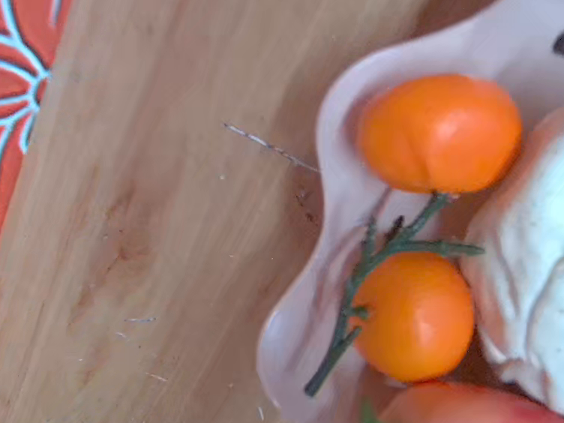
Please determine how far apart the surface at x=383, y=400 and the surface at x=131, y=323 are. I get 20.2 centimetres.
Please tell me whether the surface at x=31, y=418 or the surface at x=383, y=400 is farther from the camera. The surface at x=31, y=418 is more distant.
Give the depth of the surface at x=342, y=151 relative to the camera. Close to 19.0 centimetres.
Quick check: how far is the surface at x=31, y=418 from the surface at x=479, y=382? The distance is about 37.9 centimetres.
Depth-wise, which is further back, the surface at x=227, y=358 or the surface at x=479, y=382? The surface at x=227, y=358 is further.
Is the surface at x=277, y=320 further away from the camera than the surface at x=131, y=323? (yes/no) No
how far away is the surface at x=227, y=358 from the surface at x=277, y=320 About 10.9 centimetres.
